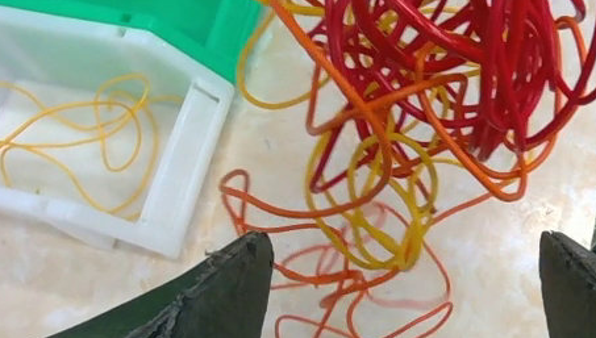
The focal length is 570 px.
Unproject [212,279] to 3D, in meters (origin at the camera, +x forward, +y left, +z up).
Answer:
(0.111, 0.015, -0.021)

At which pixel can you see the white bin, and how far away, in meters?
(21, 212), 0.329 meters

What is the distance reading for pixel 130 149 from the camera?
1.374ft

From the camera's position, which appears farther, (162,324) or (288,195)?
(288,195)

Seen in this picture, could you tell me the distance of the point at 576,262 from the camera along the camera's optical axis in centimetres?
11.0

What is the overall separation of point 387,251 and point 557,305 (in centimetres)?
24.2

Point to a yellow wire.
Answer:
(62, 129)

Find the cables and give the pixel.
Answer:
(455, 32)

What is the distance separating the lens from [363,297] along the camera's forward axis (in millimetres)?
355

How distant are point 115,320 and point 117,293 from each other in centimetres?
30.4

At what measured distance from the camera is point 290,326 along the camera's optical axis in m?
0.36

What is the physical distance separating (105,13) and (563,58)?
0.32 meters

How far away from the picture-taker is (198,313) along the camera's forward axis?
3.97 inches

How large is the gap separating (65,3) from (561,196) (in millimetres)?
338

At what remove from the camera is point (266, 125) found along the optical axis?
41.4 centimetres

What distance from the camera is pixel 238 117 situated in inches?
16.54

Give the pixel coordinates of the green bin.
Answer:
[100,7]

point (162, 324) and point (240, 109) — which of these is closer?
point (162, 324)

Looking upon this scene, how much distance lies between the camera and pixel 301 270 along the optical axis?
369 millimetres

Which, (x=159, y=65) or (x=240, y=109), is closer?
(x=159, y=65)

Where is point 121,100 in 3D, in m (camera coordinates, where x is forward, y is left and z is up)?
(0.433, 0.122, 0.049)
